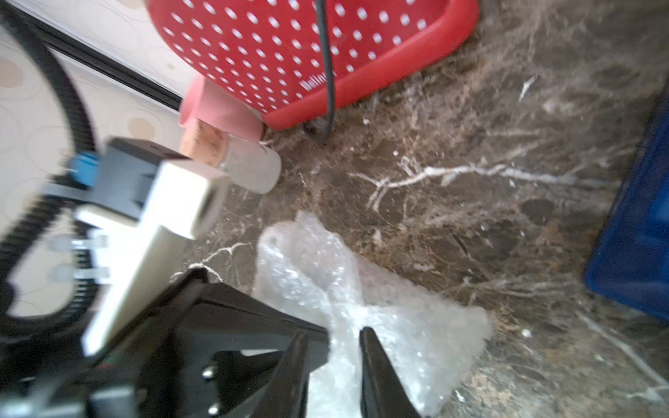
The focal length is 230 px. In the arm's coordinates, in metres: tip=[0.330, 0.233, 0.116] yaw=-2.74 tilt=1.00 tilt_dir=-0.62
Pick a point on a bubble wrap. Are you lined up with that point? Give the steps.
Bubble wrap: pixel (317, 282)
Going straight down, the gripper lands at: (385, 330)
Gap right in the image ≈ -0.035 m
Gap up in the image ≈ 0.023 m
Image right, in the arm's axes = (cos(yaw), sin(yaw)) = (cos(-2.74), sin(-2.74)) = (-0.920, -0.391)
Image up, in the arm's axes = (-sin(yaw), cos(yaw)) = (0.391, -0.920)
Move = gap right × image right + gap up × image up = -0.035 × (-0.920, -0.391) + 0.023 × (0.391, -0.920) = (0.041, -0.007) m
New position = tip + move = (0.330, 0.233) + (0.041, -0.007) = (0.371, 0.226) m
Length of the move = √(0.041² + (-0.007)²) = 0.042 m
Lined up (within 0.02 m)? 0.042 ≥ 0.02, so no
